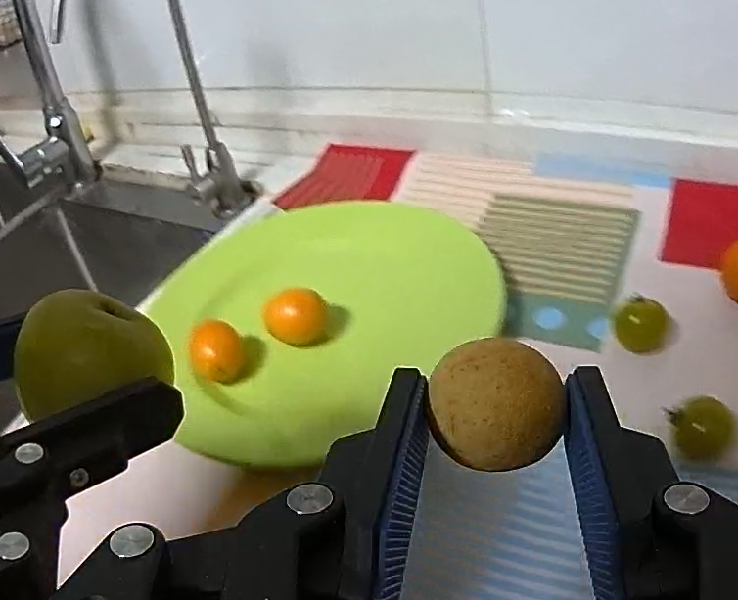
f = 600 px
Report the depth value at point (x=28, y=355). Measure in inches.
6 inches
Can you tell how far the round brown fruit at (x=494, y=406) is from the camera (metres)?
0.11 metres
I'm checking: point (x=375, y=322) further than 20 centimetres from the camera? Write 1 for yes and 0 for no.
1
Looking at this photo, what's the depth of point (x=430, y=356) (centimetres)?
31 centimetres
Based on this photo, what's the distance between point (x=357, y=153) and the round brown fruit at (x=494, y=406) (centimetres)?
42 centimetres
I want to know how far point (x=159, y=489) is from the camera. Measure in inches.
11 inches
